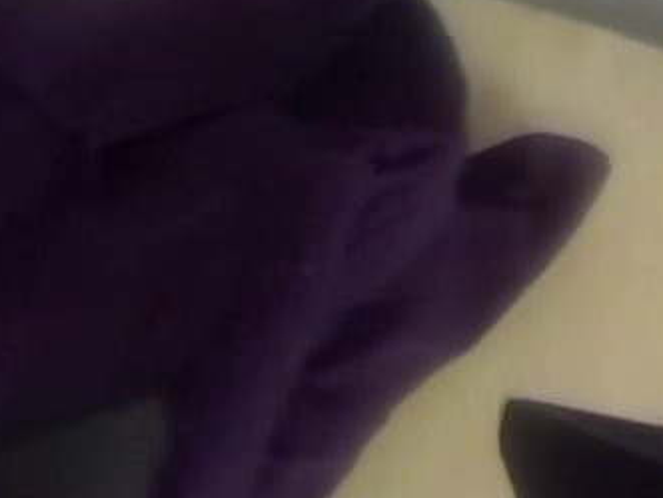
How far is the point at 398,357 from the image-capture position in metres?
0.23

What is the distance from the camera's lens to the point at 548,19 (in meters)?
0.30

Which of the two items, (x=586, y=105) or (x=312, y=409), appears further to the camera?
(x=586, y=105)

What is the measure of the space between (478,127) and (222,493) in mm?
177

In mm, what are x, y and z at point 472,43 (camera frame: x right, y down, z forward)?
(65, -95, 304)

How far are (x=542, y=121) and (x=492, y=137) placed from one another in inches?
0.93

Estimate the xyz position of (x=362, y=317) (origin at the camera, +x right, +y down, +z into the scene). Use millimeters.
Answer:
(10, 23, 229)

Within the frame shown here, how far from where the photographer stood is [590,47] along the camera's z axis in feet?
0.96

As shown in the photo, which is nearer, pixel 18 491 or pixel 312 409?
pixel 18 491

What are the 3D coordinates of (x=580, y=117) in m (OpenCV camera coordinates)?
(0.106, -0.056, 0.277)

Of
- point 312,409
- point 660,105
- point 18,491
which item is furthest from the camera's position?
point 660,105

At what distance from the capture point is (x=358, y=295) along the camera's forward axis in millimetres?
232

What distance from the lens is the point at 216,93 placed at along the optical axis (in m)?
0.27

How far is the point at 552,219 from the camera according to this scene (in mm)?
254

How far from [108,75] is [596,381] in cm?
22.9

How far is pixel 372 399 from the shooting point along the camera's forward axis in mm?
224

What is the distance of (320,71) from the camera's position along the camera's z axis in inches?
10.42

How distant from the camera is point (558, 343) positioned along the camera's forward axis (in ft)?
0.78

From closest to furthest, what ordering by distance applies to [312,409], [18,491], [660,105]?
1. [18,491]
2. [312,409]
3. [660,105]

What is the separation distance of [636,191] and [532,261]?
0.06 metres

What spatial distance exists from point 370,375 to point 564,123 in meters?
0.14

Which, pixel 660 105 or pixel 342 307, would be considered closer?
pixel 342 307

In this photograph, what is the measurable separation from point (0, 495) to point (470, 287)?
0.629 ft
